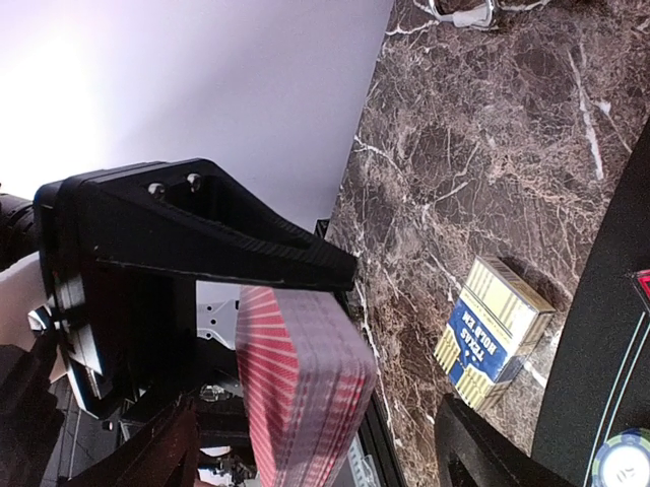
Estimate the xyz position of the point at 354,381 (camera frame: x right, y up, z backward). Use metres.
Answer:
(0.008, -0.029, -0.068)

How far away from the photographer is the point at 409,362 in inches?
12.71

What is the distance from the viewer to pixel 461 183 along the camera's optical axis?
0.268m

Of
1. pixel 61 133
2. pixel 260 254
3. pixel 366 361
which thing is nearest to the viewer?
pixel 366 361

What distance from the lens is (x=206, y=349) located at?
0.161 meters

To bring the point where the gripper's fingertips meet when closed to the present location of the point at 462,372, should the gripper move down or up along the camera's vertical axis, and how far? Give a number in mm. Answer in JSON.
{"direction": "down", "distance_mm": 39}

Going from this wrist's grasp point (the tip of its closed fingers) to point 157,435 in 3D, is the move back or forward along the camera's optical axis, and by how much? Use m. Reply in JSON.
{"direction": "back", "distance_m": 0.024}

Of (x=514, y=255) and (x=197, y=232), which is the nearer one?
(x=197, y=232)

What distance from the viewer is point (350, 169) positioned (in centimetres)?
50.8

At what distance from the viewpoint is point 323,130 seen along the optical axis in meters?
0.536

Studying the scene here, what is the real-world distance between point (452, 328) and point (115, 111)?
0.524m

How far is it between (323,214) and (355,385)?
580 mm

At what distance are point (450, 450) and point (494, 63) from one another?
10.45 inches

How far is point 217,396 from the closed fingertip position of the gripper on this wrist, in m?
0.061

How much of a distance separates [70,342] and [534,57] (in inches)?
11.81

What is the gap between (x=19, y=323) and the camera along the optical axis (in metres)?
0.084

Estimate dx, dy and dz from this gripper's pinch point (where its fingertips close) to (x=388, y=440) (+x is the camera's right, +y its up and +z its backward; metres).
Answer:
(0.080, -0.166, -0.244)

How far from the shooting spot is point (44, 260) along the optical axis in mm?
91

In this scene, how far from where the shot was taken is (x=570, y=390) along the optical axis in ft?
0.486

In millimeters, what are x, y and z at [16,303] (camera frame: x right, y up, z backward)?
(-97, -19, -83)

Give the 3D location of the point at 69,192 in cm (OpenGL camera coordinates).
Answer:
(-6.8, 1.4, -8.0)

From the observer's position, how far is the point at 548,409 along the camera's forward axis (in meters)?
0.160

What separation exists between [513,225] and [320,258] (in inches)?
6.90

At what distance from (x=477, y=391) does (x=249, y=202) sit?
193 mm

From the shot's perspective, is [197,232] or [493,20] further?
[493,20]

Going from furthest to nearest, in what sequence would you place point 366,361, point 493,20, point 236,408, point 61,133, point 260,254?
point 61,133 > point 493,20 > point 236,408 > point 260,254 > point 366,361

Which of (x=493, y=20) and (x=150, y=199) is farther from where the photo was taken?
(x=493, y=20)
